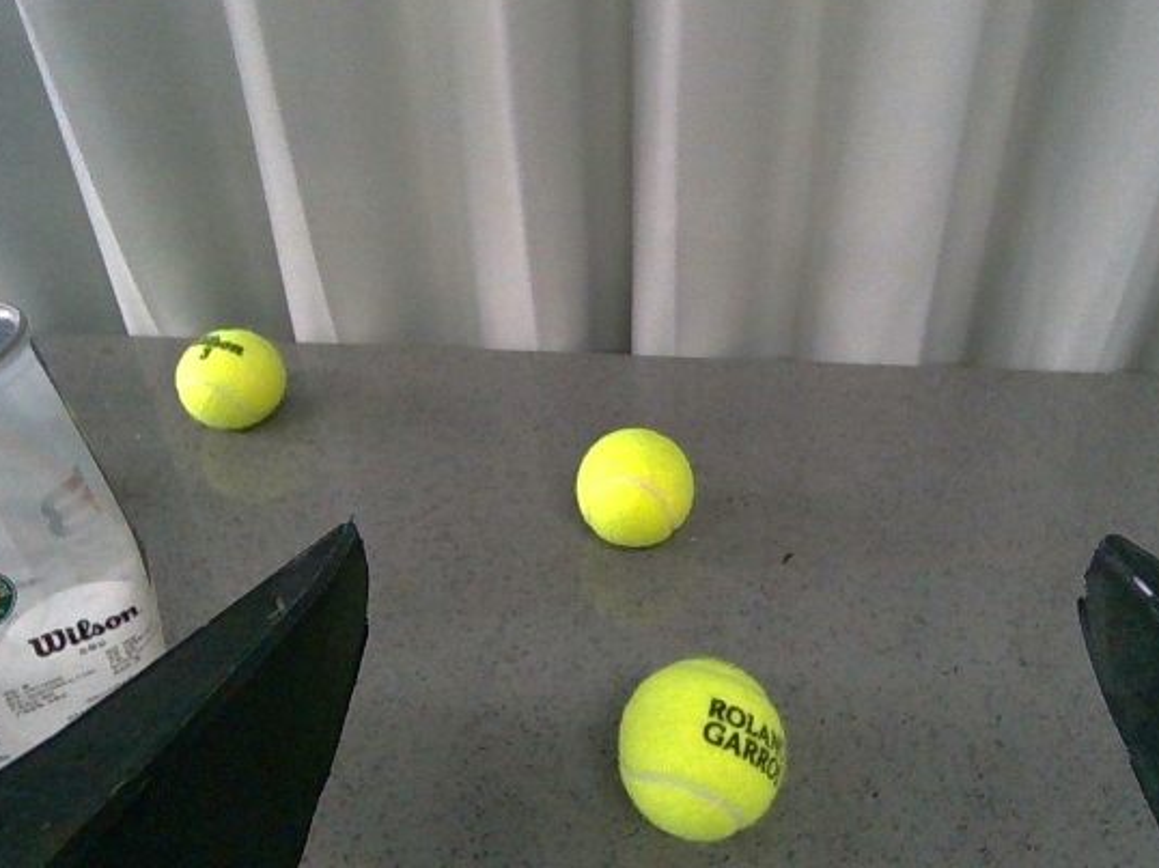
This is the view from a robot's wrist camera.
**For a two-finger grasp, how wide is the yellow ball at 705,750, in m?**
0.064

